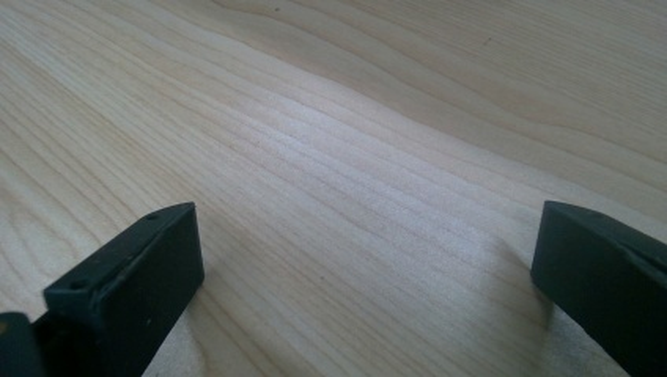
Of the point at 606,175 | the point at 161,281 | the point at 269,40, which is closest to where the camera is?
the point at 161,281

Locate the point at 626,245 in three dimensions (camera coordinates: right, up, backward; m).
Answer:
(0.054, -0.011, -0.062)

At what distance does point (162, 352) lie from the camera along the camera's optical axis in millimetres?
91

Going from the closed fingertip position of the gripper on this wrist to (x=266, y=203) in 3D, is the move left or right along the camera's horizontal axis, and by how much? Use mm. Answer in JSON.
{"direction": "left", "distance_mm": 30}

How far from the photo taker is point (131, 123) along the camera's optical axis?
0.415 feet

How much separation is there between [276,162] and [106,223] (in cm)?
5.7

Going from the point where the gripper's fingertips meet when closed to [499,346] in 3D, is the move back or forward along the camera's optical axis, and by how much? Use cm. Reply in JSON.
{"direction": "back", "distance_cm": 1.9}

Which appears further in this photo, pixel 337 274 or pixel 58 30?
pixel 58 30

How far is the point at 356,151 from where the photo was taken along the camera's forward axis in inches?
4.77

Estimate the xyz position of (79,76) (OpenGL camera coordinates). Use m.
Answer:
(-0.103, 0.045, -0.137)

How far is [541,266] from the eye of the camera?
8.4 centimetres

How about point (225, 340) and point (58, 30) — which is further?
point (58, 30)

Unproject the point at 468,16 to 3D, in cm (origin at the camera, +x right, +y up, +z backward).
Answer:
(6.2, 7.9, -15.5)

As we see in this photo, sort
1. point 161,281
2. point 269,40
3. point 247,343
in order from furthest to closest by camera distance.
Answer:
point 269,40 > point 247,343 > point 161,281

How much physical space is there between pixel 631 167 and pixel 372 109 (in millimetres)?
94

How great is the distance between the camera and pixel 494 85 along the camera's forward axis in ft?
0.447

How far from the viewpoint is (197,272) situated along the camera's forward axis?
88 mm

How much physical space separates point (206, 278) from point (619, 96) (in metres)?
0.166

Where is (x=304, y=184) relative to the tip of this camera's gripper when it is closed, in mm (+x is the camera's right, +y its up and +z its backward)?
(-18, 8, -3)

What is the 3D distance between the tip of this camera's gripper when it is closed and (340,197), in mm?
7

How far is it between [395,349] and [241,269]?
1.94 inches

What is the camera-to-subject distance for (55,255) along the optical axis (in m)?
0.104

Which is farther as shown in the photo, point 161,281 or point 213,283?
point 213,283

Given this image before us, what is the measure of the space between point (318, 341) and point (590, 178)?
10.6 cm

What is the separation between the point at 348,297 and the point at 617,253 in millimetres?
63

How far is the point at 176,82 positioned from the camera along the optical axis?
5.34 inches

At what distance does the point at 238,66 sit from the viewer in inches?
5.50
